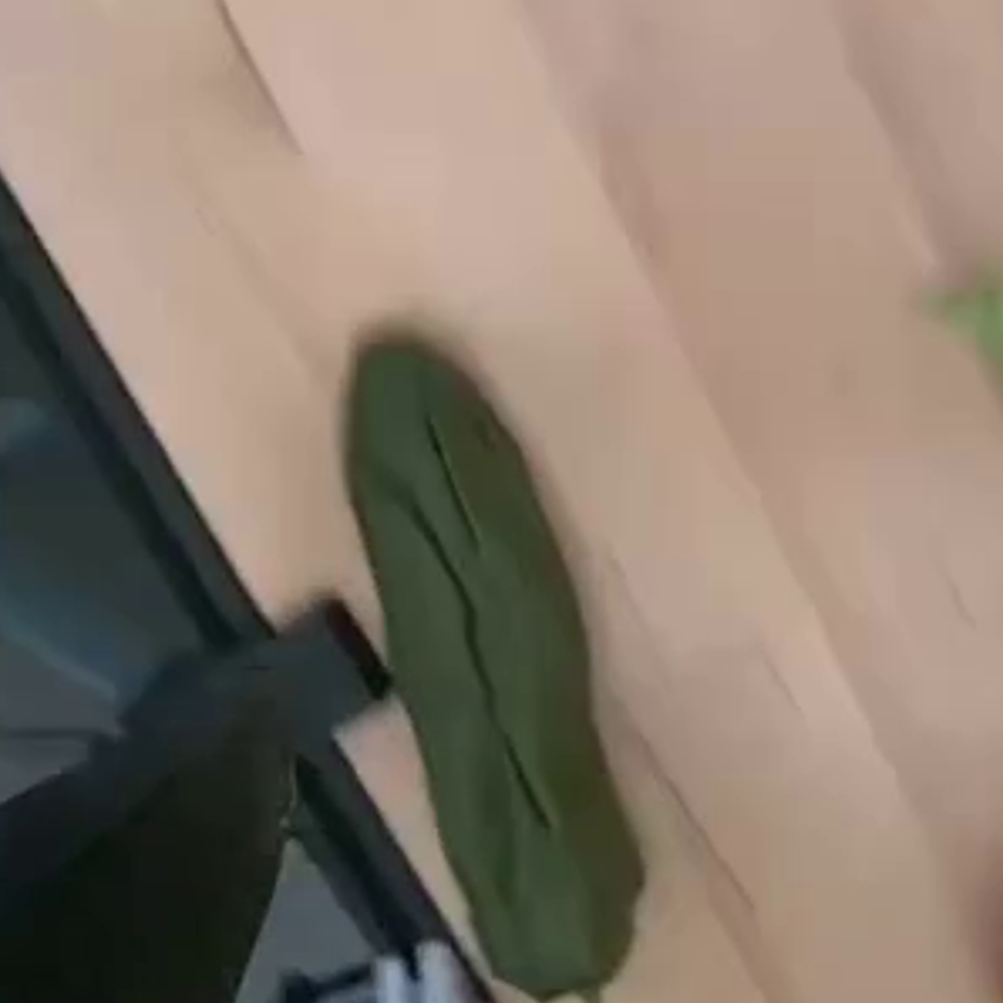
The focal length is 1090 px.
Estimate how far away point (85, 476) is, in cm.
22.2
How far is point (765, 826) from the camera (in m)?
0.22
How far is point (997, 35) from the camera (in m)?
0.18
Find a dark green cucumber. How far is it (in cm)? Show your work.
Position in the image: (493, 705)
Edges: (411, 331), (571, 995)
Size in the image = √((571 - 411)² + (995 - 331)²) = 683 px
Real size ≈ 13.7 cm
Distance = focal length × real size / size in the image = 1090 × 13.7 / 683 = 21.9 cm
